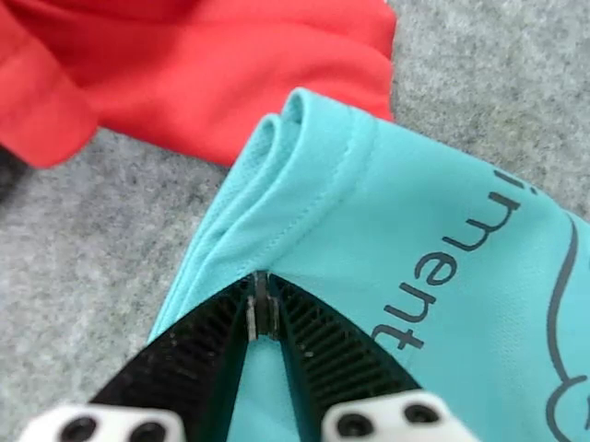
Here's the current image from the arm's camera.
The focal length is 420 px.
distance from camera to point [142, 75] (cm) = 10.3
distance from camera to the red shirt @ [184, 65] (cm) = 10.5
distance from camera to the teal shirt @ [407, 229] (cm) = 12.5
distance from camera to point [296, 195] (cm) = 11.8
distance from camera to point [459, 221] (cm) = 12.4
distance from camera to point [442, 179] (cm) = 12.0
